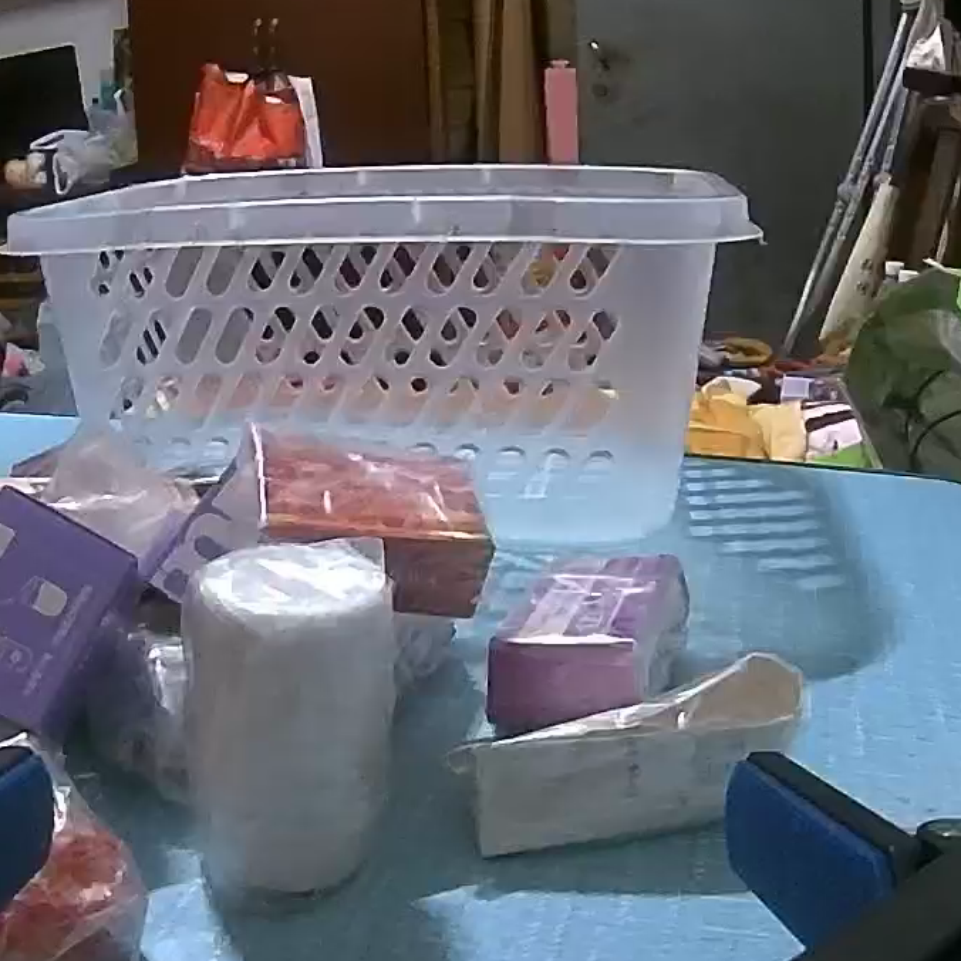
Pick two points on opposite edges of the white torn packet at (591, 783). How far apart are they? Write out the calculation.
True size ≈ 7.7 cm
Edges: (476, 821), (800, 715)
Size in pixels = √((800 − 476)² + (821 − 715)²) = 341 px
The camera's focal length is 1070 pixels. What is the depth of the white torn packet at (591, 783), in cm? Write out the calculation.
Depth = focal length × true size / size in pixels = 1070 × 7.7 / 341 = 24.2 cm
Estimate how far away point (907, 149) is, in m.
1.62
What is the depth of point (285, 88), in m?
2.38
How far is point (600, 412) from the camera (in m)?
0.37
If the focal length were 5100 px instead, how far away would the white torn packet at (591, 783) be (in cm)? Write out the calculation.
Depth = focal length × true size / size in pixels = 5100 × 7.7 / 341 = 115.2 cm
